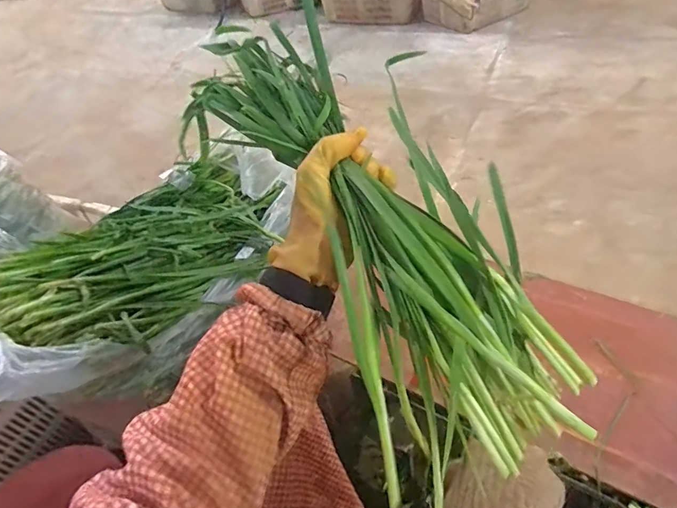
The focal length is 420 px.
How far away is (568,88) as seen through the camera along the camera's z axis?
1732 mm

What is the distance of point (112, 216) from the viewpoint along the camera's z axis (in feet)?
3.05

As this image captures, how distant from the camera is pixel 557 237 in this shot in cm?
121.4

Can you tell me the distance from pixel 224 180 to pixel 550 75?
1643 millimetres

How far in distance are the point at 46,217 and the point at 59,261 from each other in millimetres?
420

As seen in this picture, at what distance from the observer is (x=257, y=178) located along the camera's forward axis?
0.86 meters

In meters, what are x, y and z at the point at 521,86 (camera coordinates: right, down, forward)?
(0.852, -0.782, 1.810)

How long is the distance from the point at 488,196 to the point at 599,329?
789 millimetres

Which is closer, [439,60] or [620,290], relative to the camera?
[620,290]

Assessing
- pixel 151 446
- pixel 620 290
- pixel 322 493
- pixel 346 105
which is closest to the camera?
pixel 151 446

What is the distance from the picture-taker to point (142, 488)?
11.43 inches

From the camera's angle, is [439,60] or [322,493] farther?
[439,60]

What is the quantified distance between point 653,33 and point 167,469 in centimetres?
277.6

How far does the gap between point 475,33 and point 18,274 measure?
8.015 feet

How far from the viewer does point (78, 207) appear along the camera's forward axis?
3.643ft

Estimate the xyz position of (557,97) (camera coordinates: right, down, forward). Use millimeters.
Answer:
(968, -694, 1707)

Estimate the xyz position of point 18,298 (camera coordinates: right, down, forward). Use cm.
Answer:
(-42.0, 5.3, 62.9)

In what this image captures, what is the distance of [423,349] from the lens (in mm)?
309

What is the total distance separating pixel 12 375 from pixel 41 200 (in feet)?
2.00

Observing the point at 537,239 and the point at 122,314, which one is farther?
the point at 537,239

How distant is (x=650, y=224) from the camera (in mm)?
1168

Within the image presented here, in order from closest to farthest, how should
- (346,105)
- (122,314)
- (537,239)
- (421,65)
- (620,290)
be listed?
(122,314)
(620,290)
(537,239)
(346,105)
(421,65)

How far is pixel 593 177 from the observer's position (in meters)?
1.37
